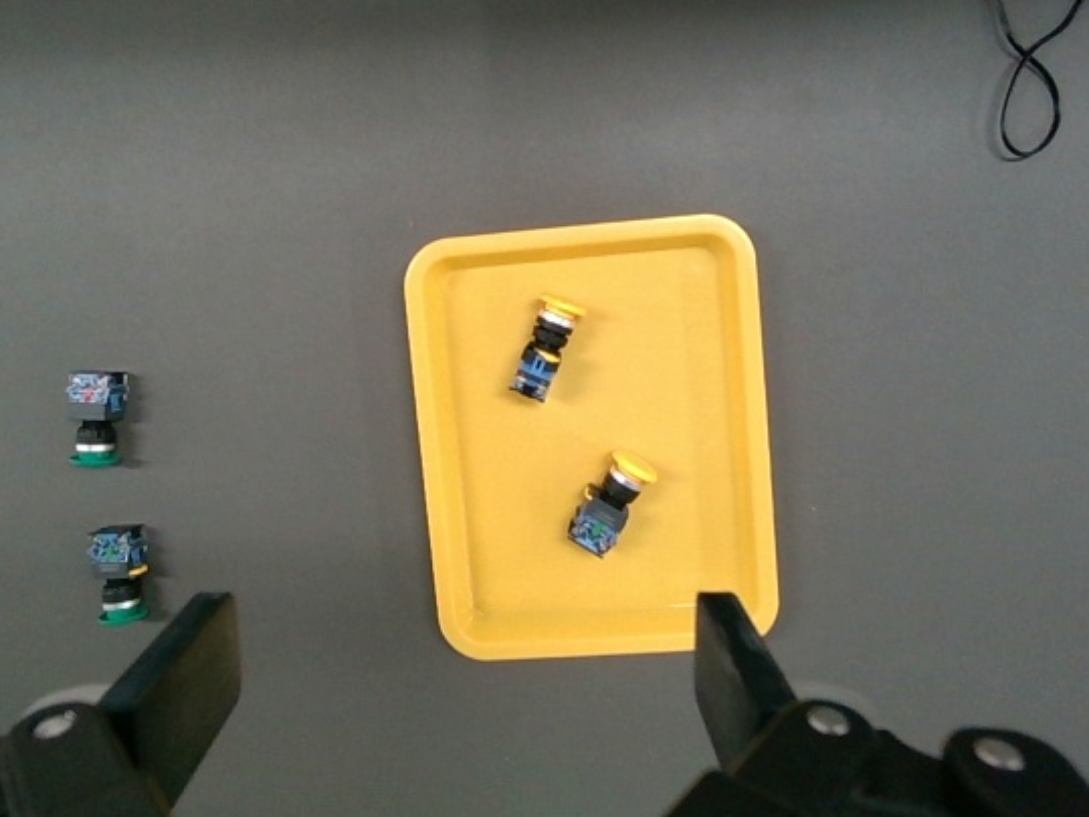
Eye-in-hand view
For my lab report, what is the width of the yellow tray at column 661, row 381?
264 millimetres
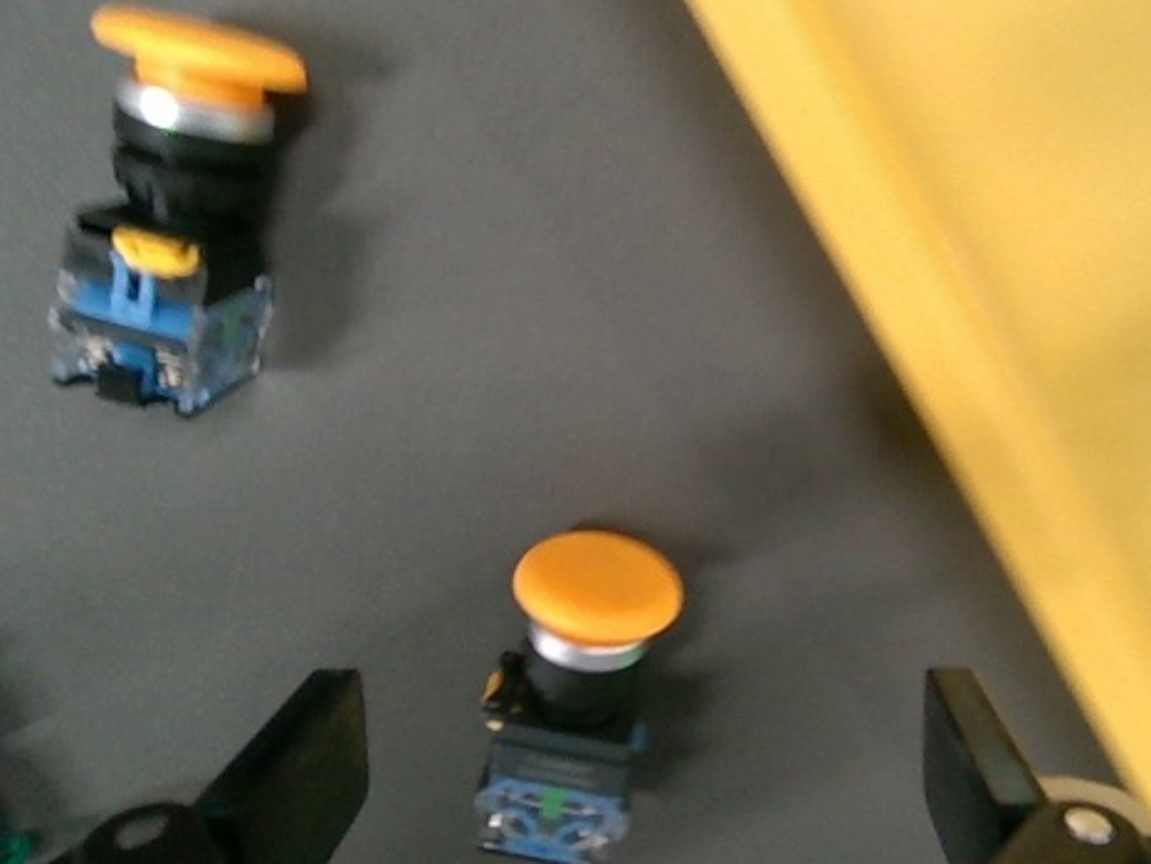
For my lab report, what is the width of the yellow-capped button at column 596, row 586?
40 millimetres
